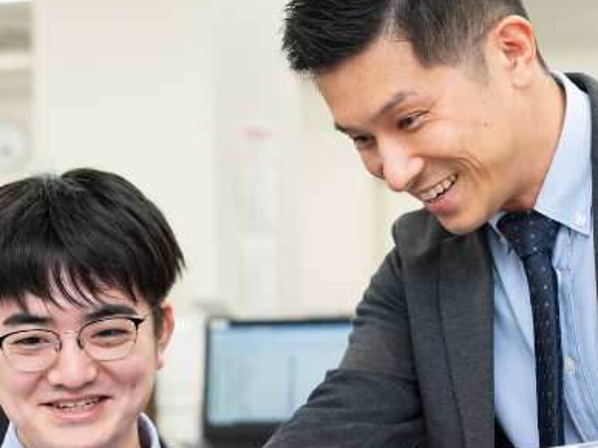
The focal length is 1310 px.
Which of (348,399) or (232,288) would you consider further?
(232,288)

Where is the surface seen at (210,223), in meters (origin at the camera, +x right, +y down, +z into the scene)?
(-0.35, 0.00, 5.18)

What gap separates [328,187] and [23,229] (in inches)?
319

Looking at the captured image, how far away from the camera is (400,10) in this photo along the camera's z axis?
126cm

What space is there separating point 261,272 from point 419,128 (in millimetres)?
4220

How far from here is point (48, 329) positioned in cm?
147

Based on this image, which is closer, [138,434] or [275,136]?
[138,434]

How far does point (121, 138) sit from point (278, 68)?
2.48 ft

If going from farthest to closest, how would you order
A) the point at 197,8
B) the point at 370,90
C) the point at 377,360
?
the point at 197,8 > the point at 377,360 > the point at 370,90

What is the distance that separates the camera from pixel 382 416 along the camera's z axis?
1447 millimetres

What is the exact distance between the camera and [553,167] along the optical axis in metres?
1.38

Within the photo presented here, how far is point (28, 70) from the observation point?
8672mm

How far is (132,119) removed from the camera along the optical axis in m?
5.34

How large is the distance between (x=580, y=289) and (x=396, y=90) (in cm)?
31

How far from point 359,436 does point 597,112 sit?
433mm

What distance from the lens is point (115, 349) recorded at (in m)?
1.48

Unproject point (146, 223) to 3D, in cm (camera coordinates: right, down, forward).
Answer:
(-18, 0, 153)

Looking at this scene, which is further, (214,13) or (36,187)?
(214,13)

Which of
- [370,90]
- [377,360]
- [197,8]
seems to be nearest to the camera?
[370,90]

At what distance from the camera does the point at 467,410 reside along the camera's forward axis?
1.40 metres

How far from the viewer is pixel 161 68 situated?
5.30 metres

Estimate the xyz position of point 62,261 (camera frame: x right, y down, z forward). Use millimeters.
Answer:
(-262, 43, 1466)

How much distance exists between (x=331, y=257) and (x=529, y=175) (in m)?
8.21
